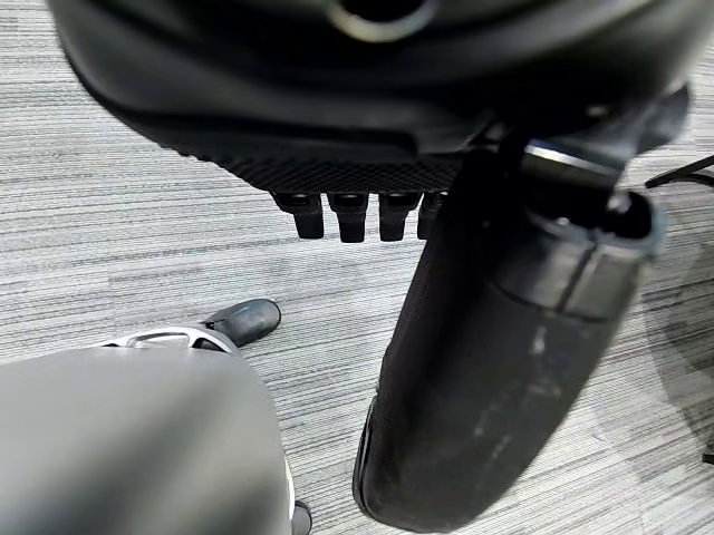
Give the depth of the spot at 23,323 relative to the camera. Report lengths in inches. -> Roughly 19.7 in.
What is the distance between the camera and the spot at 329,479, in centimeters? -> Roughly 58.7 cm.
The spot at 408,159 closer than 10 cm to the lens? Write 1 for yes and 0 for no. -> 1
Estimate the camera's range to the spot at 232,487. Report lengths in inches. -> Roughly 6.4 in.
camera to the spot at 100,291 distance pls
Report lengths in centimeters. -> Roughly 53.1 cm.
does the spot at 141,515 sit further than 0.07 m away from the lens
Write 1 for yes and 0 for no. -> 1
